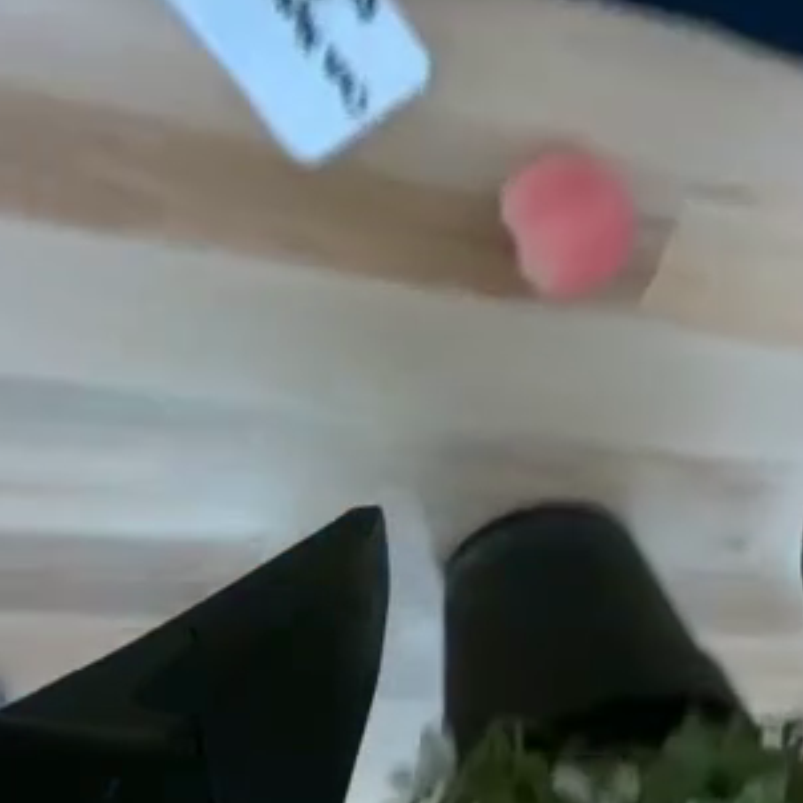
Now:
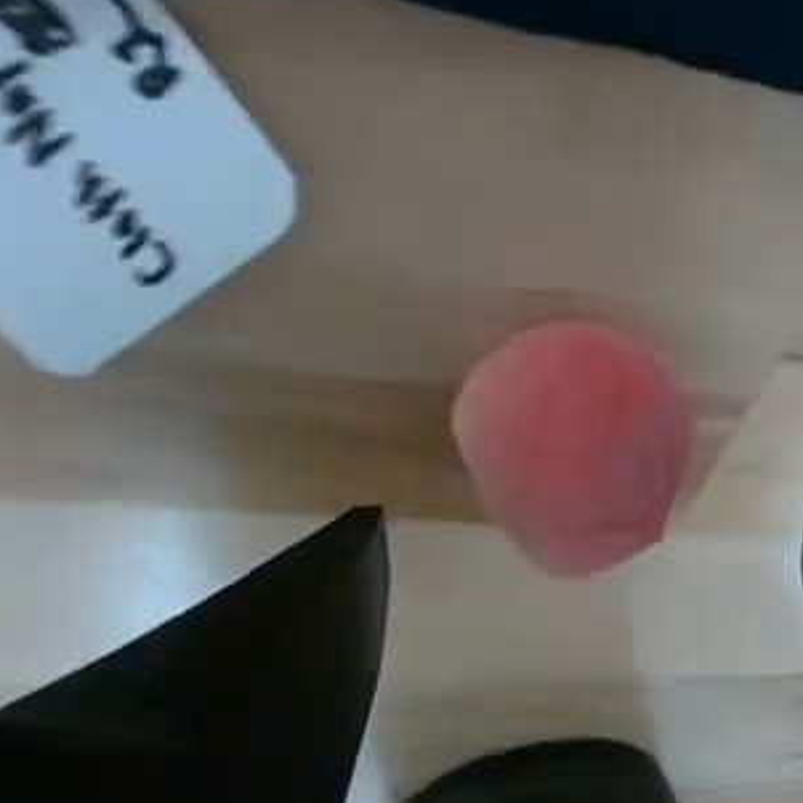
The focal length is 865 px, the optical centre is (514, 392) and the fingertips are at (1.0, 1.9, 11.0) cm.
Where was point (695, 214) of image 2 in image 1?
[637, 96]
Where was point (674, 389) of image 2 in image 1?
[626, 207]
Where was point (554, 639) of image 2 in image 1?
[558, 403]
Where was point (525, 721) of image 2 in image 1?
[538, 479]
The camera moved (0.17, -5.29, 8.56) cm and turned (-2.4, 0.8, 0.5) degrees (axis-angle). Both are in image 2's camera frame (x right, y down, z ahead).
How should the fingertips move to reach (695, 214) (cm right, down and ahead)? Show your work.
Match in image 1: (637, 96)
Lens distortion: small
Without the rotation = (637, 96) rotated by (2.4, -0.8, -0.5) degrees = (624, 54)
Shift in y = 54 - 214 = -160 px
Pixels from centre = 54 - 392 = -338 px
Depth = (focal length * move down - pixels from centre * move ahead) / shift = (865 * (-5.29) - (-338) * 8.56) / (-160) = (-4575.85 - (-2893.28)) / (-160) = -1682.57 / (-160) = 10.5 cm
Right of the camera = (x - centre x) * depth / focal length = (695 - 514) * 10.5 / 865 = 2.2 cm
Down from the camera = (y - centre y) * depth / focal length = (214 - 392) * 10.5 / 865 = -2.2 cm
Offset = (right, down, depth) - fingertips = (2.2, -2.2, 10.5) - (1.0, 1.9, 11.0) = (1.2, -4.1, -0.5) cm
Between the fingers? no
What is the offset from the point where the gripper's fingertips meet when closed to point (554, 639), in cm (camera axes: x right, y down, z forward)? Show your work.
Match in image 1: (558, 403)
Lens distortion: small
Without the rotation = (558, 403) rotated by (2.4, -0.8, -0.5) degrees = (546, 366)
Shift in y = 366 - 639 = -273 px
Pixels from centre = 366 - 392 = -26 px
Depth = (focal length * move down - pixels from centre * move ahead) / shift = (865 * (-5.29) - (-26) * 8.56) / (-273) = (-4575.85 - (-222.56)) / (-273) = -4353.29 / (-273) = 15.9 cm
Right of the camera = (x - centre x) * depth / focal length = (554 - 514) * 15.9 / 865 = 0.7 cm
Down from the camera = (y - centre y) * depth / focal length = (639 - 392) * 15.9 / 865 = 4.5 cm
Offset = (right, down, depth) - fingertips = (0.7, 4.5, 15.9) - (1.0, 1.9, 11.0) = (-0.3, 2.6, 4.9) cm
Between the fingers? no
